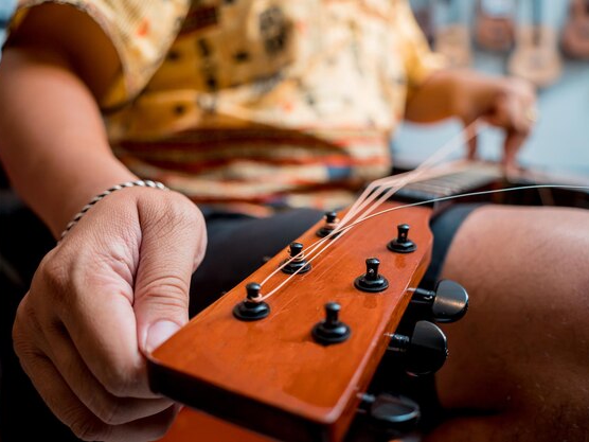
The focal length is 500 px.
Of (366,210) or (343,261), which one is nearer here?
(343,261)

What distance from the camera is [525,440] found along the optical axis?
0.38m

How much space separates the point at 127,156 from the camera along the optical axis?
714mm

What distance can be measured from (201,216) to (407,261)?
0.16 m

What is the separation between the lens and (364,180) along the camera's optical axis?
0.79 metres

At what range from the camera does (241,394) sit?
9.5 inches

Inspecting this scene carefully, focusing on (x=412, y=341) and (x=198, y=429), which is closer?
(x=412, y=341)

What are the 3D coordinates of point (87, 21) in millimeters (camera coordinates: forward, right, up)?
(553, -231, 222)

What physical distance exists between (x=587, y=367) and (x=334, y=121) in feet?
1.58

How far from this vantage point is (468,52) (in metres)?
1.79

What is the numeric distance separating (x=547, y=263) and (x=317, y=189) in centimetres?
38

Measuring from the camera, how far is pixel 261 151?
0.71m

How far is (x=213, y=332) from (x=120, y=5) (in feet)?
1.44

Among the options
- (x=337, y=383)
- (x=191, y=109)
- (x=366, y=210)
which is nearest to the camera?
(x=337, y=383)

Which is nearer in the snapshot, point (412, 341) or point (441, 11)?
point (412, 341)

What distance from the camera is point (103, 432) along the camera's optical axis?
337 millimetres

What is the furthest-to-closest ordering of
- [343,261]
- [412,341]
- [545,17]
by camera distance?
[545,17]
[343,261]
[412,341]

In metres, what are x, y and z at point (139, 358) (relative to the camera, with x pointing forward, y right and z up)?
(0.28, -0.09, -0.08)

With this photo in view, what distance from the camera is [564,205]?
92 cm

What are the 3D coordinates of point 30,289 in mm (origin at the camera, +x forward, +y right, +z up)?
(349, -187, -49)

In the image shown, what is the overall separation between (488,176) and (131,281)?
762 millimetres

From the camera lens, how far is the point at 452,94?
3.68 feet

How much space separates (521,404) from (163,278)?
0.96 ft
